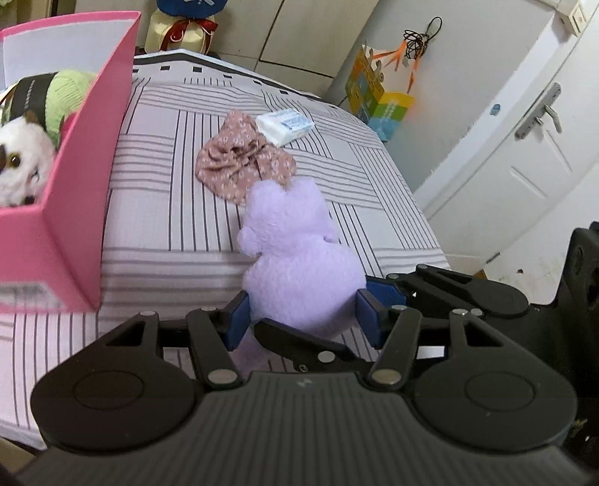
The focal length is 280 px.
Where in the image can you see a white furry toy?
(22, 164)

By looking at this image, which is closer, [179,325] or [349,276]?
[179,325]

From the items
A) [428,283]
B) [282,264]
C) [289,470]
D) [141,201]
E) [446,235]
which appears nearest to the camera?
[289,470]

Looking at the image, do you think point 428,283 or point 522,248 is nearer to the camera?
point 428,283

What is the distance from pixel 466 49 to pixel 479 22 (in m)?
0.101

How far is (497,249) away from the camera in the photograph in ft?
4.032

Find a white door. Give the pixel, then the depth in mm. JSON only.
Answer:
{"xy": [524, 150], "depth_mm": 635}

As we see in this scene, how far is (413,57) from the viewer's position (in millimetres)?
667

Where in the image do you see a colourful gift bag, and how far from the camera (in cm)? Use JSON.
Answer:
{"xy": [374, 97], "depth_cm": 68.7}

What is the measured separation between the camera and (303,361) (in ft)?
0.381

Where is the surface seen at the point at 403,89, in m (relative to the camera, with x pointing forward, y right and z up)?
(0.687, 0.289, 0.402)

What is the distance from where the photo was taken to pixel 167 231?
0.204m

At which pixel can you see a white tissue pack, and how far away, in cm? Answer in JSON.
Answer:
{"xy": [284, 126], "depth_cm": 30.6}

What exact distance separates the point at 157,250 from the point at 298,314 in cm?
12.2

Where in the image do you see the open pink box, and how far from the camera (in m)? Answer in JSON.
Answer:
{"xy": [75, 194], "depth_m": 0.101}

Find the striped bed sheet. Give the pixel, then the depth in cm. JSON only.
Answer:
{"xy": [168, 224], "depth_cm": 20.8}

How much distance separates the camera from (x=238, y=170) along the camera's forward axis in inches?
9.91

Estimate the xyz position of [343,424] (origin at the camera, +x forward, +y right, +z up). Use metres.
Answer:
(0.044, 0.008, -0.037)

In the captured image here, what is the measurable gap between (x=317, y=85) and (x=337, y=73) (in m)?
0.104

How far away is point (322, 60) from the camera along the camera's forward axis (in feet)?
3.165

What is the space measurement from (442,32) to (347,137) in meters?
0.576

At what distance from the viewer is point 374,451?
37 millimetres

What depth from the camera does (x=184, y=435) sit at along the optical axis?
1.53 inches
